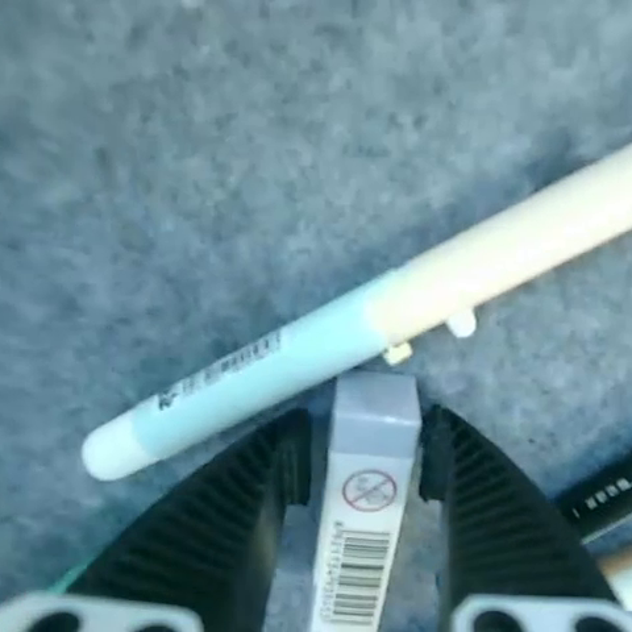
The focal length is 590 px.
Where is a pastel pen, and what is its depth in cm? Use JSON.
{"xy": [444, 296], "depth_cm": 9.9}
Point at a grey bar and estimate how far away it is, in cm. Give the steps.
Pixel: (364, 528)
Opposite edges: (322, 499), (405, 508)
Span in pixels = √((405 − 322)² + (508 − 499)²) = 83 px
Real span ≈ 1.6 cm
Distance = focal length × real span ÷ span in pixels = 590 × 1.6 ÷ 83 = 11.4 cm
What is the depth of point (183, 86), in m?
0.094
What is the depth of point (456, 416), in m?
0.118
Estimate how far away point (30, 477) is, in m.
0.127
